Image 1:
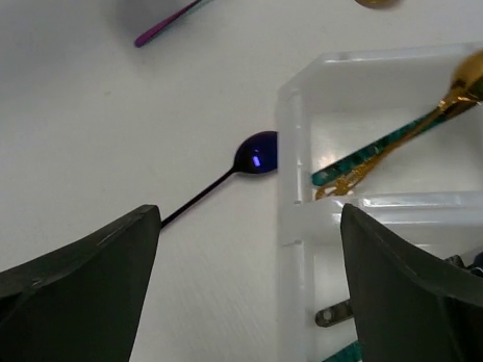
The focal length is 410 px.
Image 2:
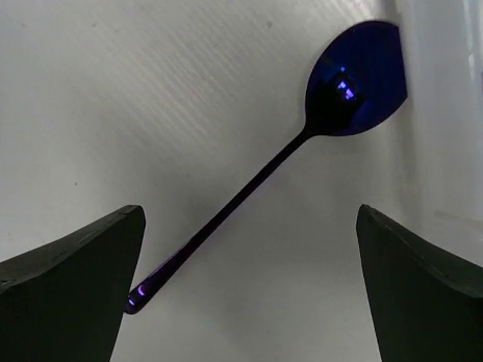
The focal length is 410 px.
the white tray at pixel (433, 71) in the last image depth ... 5.4 inches.
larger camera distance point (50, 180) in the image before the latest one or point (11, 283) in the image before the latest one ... Point (50, 180) in the image before the latest one.
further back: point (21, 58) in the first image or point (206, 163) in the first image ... Point (21, 58) in the first image.
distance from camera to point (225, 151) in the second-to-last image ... 14.9 inches.
